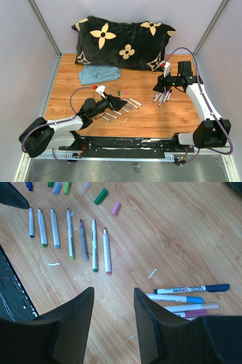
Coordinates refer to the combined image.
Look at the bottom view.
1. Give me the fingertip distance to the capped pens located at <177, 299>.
193 millimeters in a straight line.
